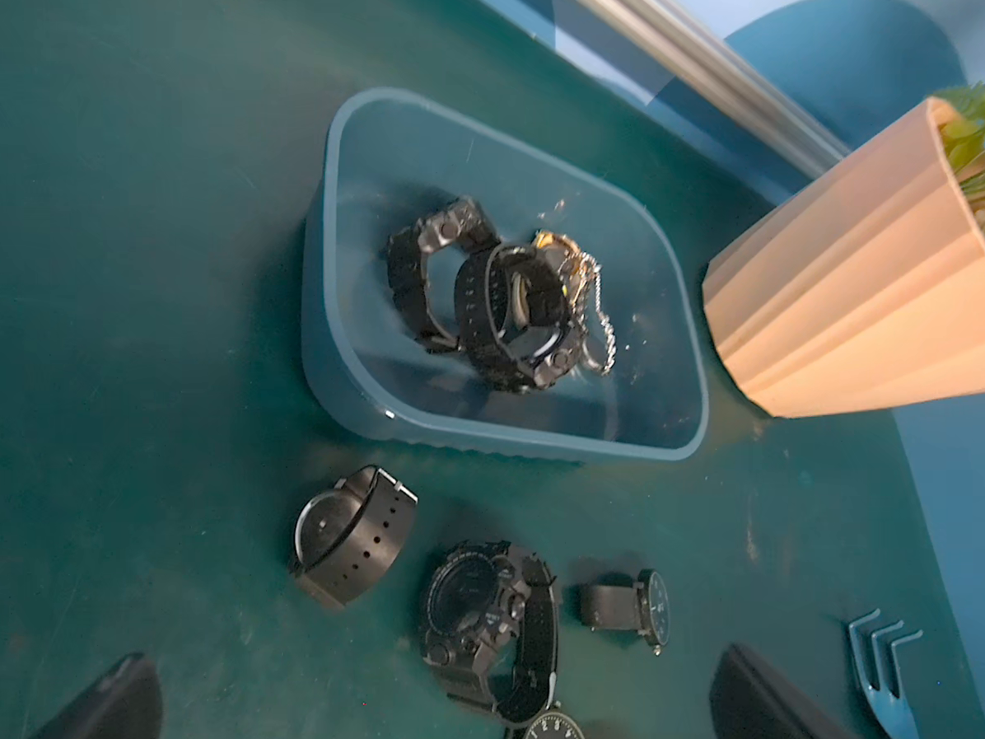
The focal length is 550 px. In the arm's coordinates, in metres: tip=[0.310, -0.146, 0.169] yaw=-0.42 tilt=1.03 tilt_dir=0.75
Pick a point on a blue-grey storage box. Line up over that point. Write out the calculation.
Blue-grey storage box: at (409, 155)
Where the gripper would land: (221, 620)
Gap right in the picture ≈ 0.053 m
Gap up in the picture ≈ 0.208 m
Picture right, in the arm's axes = (cos(yaw), sin(yaw)) = (cos(-0.42), sin(-0.42)) = (0.913, -0.408)
Picture up, in the arm's axes = (-sin(yaw), cos(yaw)) = (0.408, 0.913)
Move = gap right * picture right + gap up * picture up = 0.053 * (0.913, -0.408) + 0.208 * (0.408, 0.913) = (0.133, 0.168) m
Target = tip + move = (0.310, -0.146) + (0.133, 0.168) = (0.443, 0.022) m
Distance to move = sqrt(0.133^2 + 0.168^2) = 0.214 m
Lined up before moving (within 0.02 m)? 0.214 >= 0.02, so no
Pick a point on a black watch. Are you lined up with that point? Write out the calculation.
Black watch: at (492, 598)
Where the gripper would land: (221, 620)
Gap right in the picture ≈ 0.097 m
Gap up in the picture ≈ 0.007 m
Picture right, in the arm's axes = (cos(yaw), sin(yaw)) = (cos(-0.42), sin(-0.42)) = (0.913, -0.408)
Picture up, in the arm's axes = (-sin(yaw), cos(yaw)) = (0.408, 0.913)
Move = gap right * picture right + gap up * picture up = 0.097 * (0.913, -0.408) + 0.007 * (0.408, 0.913) = (0.091, -0.033) m
Target = tip + move = (0.310, -0.146) + (0.091, -0.033) = (0.401, -0.179) m
Distance to move = sqrt(0.091^2 + (-0.033)^2) = 0.097 m
Lined up (within 0.02 m)? 0.097 >= 0.02, so no
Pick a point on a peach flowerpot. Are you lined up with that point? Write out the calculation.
Peach flowerpot: at (865, 306)
Where the gripper would land: (221, 620)
Gap right in the picture ≈ 0.358 m
Gap up in the picture ≈ 0.172 m
Picture right, in the arm's axes = (cos(yaw), sin(yaw)) = (cos(-0.42), sin(-0.42)) = (0.913, -0.408)
Picture up, in the arm's axes = (-sin(yaw), cos(yaw)) = (0.408, 0.913)
Move = gap right * picture right + gap up * picture up = 0.358 * (0.913, -0.408) + 0.172 * (0.408, 0.913) = (0.397, 0.011) m
Target = tip + move = (0.310, -0.146) + (0.397, 0.011) = (0.707, -0.135) m
Distance to move = sqrt(0.397^2 + 0.011^2) = 0.397 m
Lined up (within 0.02 m)? 0.397 >= 0.02, so no
